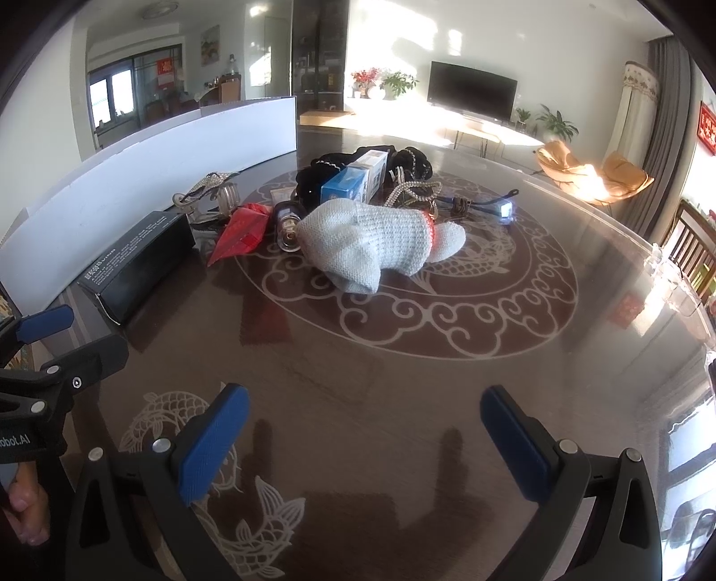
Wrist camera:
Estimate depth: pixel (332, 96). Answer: roughly 260.2cm
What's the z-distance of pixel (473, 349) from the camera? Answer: roughly 15.4cm
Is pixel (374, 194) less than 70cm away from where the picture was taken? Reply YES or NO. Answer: YES
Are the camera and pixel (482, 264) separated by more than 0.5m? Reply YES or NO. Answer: NO
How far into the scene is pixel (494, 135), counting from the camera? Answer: roughly 206.7cm
